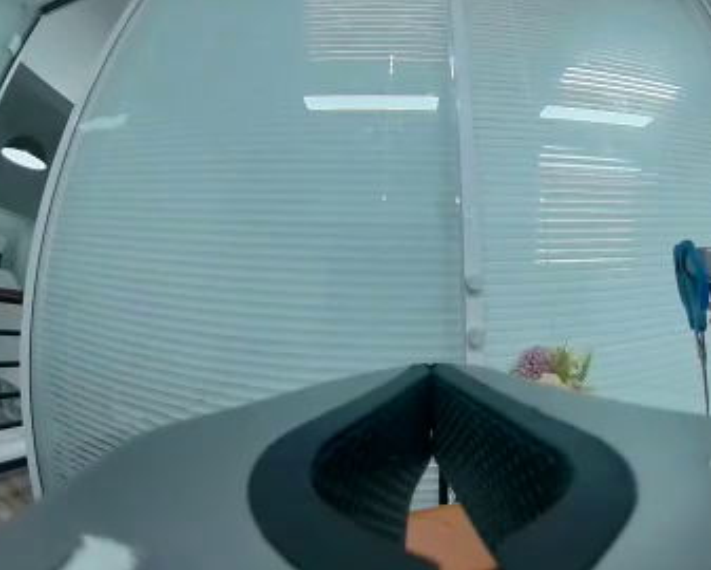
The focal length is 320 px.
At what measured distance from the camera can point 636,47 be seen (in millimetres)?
523

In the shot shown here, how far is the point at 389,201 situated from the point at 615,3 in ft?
3.417

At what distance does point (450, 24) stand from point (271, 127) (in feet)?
1.726

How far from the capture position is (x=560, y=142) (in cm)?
55.6

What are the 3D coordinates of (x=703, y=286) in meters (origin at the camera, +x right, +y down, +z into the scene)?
(0.254, 0.017, 0.152)

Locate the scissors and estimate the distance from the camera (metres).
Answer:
(688, 294), 0.175 metres

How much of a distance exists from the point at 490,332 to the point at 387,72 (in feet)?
2.018

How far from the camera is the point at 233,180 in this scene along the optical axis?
0.670 metres

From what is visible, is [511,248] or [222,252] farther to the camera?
[222,252]

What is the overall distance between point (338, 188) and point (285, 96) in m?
0.277

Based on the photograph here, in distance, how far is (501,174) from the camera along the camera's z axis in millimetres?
574

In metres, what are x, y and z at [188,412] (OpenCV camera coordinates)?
(-0.349, 0.270, 0.657)

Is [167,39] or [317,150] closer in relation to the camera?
[317,150]

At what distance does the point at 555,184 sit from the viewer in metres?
0.554

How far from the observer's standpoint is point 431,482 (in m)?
0.523

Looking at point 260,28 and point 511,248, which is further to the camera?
point 260,28

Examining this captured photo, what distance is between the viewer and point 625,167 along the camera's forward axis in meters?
0.526

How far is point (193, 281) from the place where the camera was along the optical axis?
669 mm
